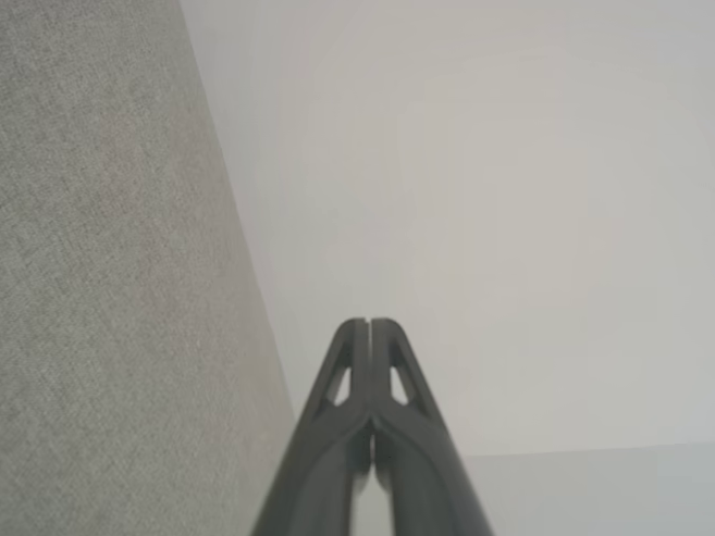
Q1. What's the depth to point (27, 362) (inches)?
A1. Roughly 7.3in.

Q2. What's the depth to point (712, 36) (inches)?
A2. Roughly 16.5in.

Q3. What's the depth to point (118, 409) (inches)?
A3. Roughly 9.1in.

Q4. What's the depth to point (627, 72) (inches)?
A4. Roughly 17.4in.

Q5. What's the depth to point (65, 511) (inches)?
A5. Roughly 7.7in.

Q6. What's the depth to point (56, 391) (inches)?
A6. Roughly 7.8in.

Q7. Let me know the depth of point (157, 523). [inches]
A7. Roughly 9.9in.

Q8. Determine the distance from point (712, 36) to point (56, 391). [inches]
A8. Roughly 20.2in.

